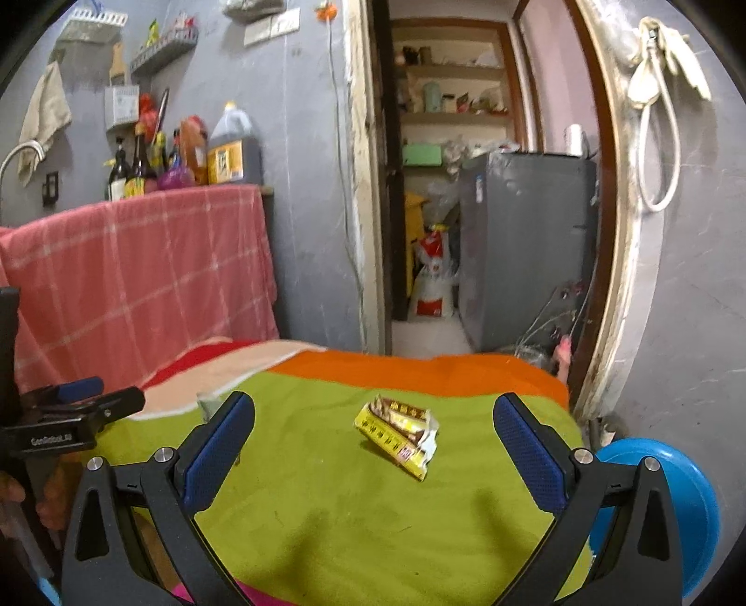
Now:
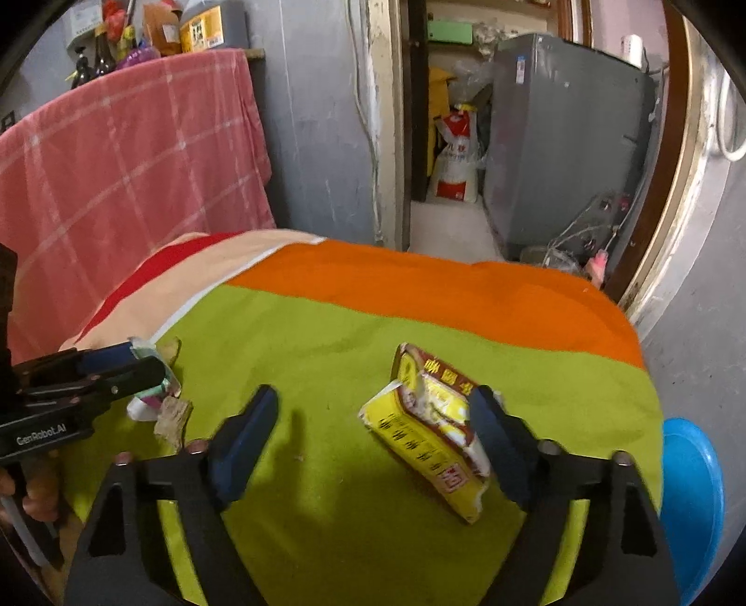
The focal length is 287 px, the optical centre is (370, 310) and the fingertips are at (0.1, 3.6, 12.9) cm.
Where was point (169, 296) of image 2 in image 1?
[216, 375]
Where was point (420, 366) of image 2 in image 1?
[387, 404]
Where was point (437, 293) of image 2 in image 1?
[402, 375]
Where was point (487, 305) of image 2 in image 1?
[434, 378]
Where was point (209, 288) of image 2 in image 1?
[251, 373]
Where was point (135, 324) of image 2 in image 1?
[191, 389]
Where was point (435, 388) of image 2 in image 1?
[396, 416]
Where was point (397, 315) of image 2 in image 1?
[375, 387]
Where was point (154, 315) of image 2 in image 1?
[208, 385]
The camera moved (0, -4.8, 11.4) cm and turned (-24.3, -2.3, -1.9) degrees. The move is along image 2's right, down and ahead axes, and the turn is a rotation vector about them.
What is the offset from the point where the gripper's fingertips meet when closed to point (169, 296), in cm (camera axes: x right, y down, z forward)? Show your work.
In image 1: (216, 375)
Lens distortion: too large to triangulate
Depth by eye ≈ 19.6 cm
Right of the camera ≈ -16.7 cm
Down from the camera ≈ -1.2 cm
Offset = (right, down, depth) - fingertips = (-16.7, -1.2, 19.6) - (0.1, 3.6, 12.9) = (-16.8, -4.8, 6.7) cm
Is that point where the fingertips would close? no
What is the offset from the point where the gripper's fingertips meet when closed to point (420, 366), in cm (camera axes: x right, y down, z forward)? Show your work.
In image 1: (387, 404)
Lens distortion: small
Corrected for the turn = (387, 404) rotated by (24.3, 2.3, 1.9) degrees = (397, 280)
Parallax in y = 280 - 366 = -86 px
Pixels from centre = 280 - 310 = -30 px
Depth = (focal length · move down - pixels from centre · move ahead) / parallax = (287 · (-4.8) - (-30) · 11.4) / (-86) = (-1377.6 - (-342)) / (-86) = -1035.6 / (-86) = 12.0 cm
Right of the camera = (x - centre x) · depth / focal length = (420 - 370) · 12.0 / 287 = 2.1 cm
Down from the camera = (y - centre y) · depth / focal length = (366 - 310) · 12.0 / 287 = 2.3 cm
Offset = (right, down, depth) - fingertips = (2.1, 2.3, 12.0) - (0.1, 3.6, 12.9) = (2.0, -1.3, -0.9) cm
Is that point where the fingertips would close? maybe
